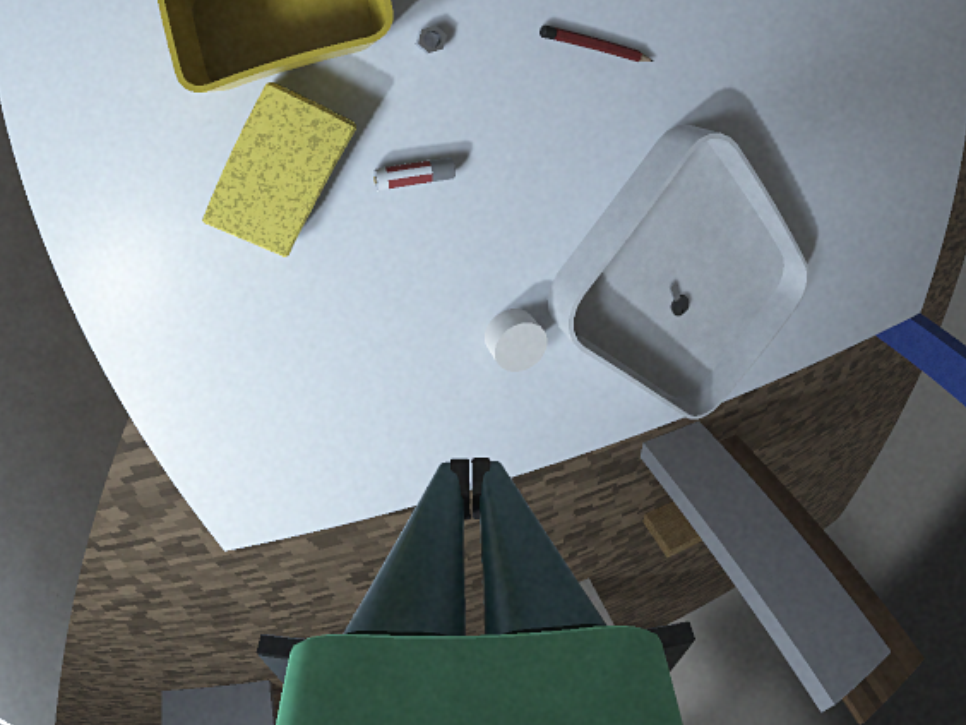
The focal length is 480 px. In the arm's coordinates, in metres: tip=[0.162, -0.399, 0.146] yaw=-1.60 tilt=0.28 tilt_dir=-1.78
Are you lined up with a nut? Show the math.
Nut: at (435, 31)
Where the gripper would land: (384, 256)
Error right in the image ≈ 0.041 m
Error up in the image ≈ 0.147 m
Image right, in the arm's axes = (cos(yaw), sin(yaw)) = (cos(-1.60), sin(-1.60)) = (-0.029, -1.000)
Image up, in the arm's axes = (-sin(yaw), cos(yaw)) = (1.000, -0.029)
Move = error right · image right + error up · image up = 0.041 · (-0.029, -1.000) + 0.147 · (1.000, -0.029) = (0.146, -0.045) m
Target = tip + move = (0.162, -0.399) + (0.146, -0.045) = (0.308, -0.444) m
Distance to move = √(0.146² + (-0.045)²) = 0.153 m
Lined up (within 0.02 m)? 0.153 ≥ 0.02, so no
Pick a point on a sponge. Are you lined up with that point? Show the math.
Sponge: at (278, 168)
Where the gripper would land: (384, 256)
Error right in the image ≈ -0.058 m
Error up in the image ≈ 0.075 m
Image right, in the arm's axes = (cos(yaw), sin(yaw)) = (cos(-1.60), sin(-1.60)) = (-0.029, -1.000)
Image up, in the arm's axes = (-sin(yaw), cos(yaw)) = (1.000, -0.029)
Move = error right · image right + error up · image up = -0.058 · (-0.029, -1.000) + 0.075 · (1.000, -0.029) = (0.077, 0.056) m
Target = tip + move = (0.162, -0.399) + (0.077, 0.056) = (0.239, -0.343) m
Distance to move = √(0.077² + 0.056²) = 0.095 m
Lined up (within 0.02 m)? 0.095 ≥ 0.02, so no
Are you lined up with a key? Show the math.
Key: at (679, 302)
Where the gripper would land: (384, 256)
Error right in the image ≈ 0.261 m
Error up in the image ≈ -0.071 m
Image right, in the arm's axes = (cos(yaw), sin(yaw)) = (cos(-1.60), sin(-1.60)) = (-0.029, -1.000)
Image up, in the arm's axes = (-sin(yaw), cos(yaw)) = (1.000, -0.029)
Move = error right · image right + error up · image up = 0.261 · (-0.029, -1.000) + (-0.071) · (1.000, -0.029) = (-0.079, -0.259) m
Target = tip + move = (0.162, -0.399) + (-0.079, -0.259) = (0.083, -0.658) m
Distance to move = √((-0.079)² + (-0.259)²) = 0.271 m
Lined up (within 0.02 m)? 0.271 ≥ 0.02, so no
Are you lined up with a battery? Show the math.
Battery: at (415, 173)
Where the gripper would land: (384, 256)
Error right in the image ≈ 0.022 m
Error up in the image ≈ 0.058 m
Image right, in the arm's axes = (cos(yaw), sin(yaw)) = (cos(-1.60), sin(-1.60)) = (-0.029, -1.000)
Image up, in the arm's axes = (-sin(yaw), cos(yaw)) = (1.000, -0.029)
Move = error right · image right + error up · image up = 0.022 · (-0.029, -1.000) + 0.058 · (1.000, -0.029) = (0.057, -0.024) m
Target = tip + move = (0.162, -0.399) + (0.057, -0.024) = (0.219, -0.423) m
Distance to move = √(0.057² + (-0.024)²) = 0.062 m
Lined up (within 0.02 m)? 0.062 ≥ 0.02, so no
